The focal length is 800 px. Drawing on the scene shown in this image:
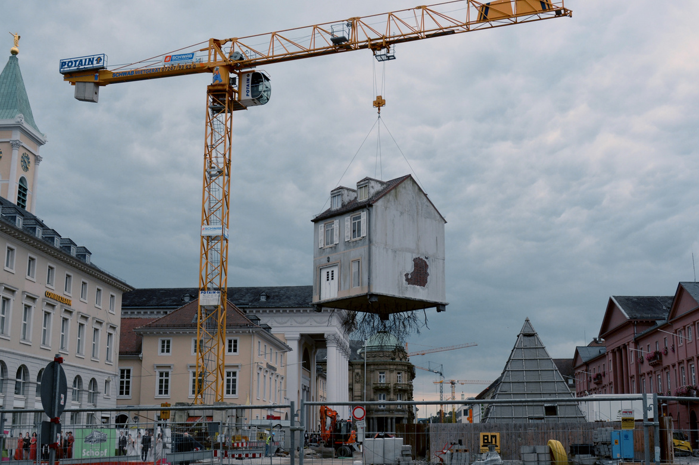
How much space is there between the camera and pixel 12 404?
4702cm

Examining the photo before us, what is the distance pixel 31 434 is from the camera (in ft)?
38.1

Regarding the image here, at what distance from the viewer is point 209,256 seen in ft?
181

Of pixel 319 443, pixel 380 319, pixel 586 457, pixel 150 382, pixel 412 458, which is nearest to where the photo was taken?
pixel 412 458

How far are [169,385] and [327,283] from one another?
57.1 meters

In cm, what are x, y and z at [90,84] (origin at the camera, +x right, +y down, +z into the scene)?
(-1758, -1003, 5525)

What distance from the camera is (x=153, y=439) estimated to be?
11850mm

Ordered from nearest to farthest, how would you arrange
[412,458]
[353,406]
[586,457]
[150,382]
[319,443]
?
[353,406] → [412,458] → [586,457] → [319,443] → [150,382]

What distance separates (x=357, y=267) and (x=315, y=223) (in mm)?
2144

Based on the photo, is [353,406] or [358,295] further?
[358,295]

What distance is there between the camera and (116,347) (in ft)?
211

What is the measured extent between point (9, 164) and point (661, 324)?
62.4m

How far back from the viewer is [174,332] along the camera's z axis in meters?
72.5

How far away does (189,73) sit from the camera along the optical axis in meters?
54.7

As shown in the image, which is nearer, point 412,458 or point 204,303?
point 412,458

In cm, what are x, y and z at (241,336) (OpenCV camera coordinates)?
(-991, 962, 7354)

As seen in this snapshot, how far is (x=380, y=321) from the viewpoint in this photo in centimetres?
2014

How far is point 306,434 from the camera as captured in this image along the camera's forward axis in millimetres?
11447

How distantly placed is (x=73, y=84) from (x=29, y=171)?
2437 cm

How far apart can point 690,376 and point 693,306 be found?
6.77m

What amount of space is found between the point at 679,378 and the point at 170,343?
46200 mm

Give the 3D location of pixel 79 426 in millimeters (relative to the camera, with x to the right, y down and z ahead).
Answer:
(-3942, 2837, 11781)

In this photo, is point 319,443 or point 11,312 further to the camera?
point 11,312
